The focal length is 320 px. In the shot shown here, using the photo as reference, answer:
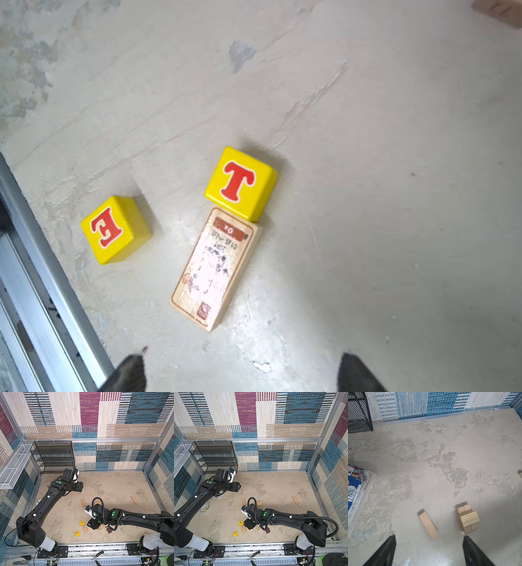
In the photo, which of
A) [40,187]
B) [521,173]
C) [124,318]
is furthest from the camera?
[40,187]

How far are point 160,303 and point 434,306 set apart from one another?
0.15 metres

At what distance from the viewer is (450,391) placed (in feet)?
0.51

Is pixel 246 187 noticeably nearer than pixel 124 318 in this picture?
Yes

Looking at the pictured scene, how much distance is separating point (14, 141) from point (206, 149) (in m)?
0.15

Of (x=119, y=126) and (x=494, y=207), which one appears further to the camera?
(x=119, y=126)

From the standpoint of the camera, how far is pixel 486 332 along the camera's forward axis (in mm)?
154

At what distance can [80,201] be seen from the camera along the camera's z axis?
0.689ft

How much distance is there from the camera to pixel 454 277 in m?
0.16

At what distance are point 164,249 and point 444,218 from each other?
0.502 ft

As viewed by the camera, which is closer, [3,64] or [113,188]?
[113,188]

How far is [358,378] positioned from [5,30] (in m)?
0.32

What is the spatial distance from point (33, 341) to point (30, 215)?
0.268 ft

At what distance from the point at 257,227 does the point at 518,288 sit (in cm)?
12.2

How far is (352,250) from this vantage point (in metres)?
0.17

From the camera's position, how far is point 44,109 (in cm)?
22.3

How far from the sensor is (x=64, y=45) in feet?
0.73

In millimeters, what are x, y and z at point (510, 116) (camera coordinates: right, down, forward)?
(117, -35, 158)

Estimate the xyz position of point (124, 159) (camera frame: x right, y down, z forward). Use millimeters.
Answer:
(-90, -22, 205)

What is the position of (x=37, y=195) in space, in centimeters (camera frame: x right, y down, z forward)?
(-16.0, 0.0, 21.9)

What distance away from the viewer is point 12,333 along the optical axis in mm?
215

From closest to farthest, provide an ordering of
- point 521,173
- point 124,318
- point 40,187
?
point 521,173, point 124,318, point 40,187

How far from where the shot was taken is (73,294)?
20.8 centimetres
